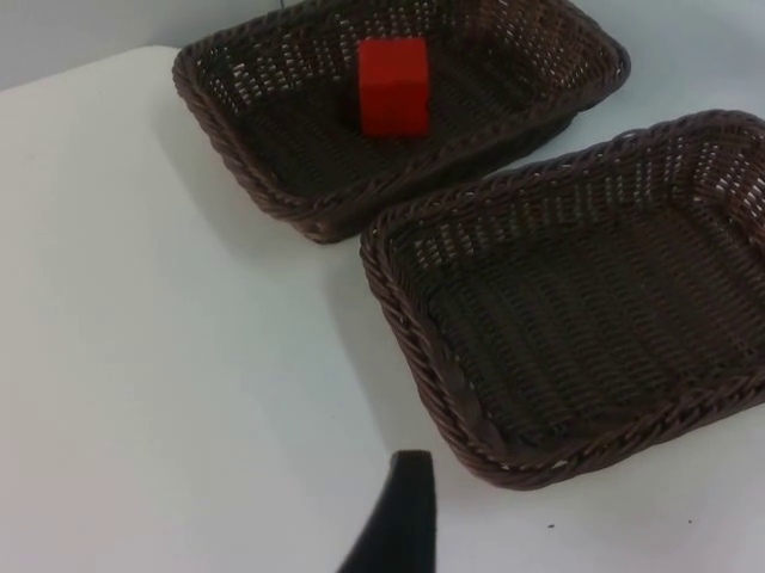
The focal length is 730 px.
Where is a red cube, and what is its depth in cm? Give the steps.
Location: (395, 82)
Opposite edges: (394, 39), (394, 135)
Apparent size = 135 - 39 = 96 px
Real size ≈ 6.7 cm
Distance from the camera = focal length * real size / apparent size = 730 * 6.7 / 96 = 50.9 cm
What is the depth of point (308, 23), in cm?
55.5
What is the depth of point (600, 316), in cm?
47.0
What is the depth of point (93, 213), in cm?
53.3
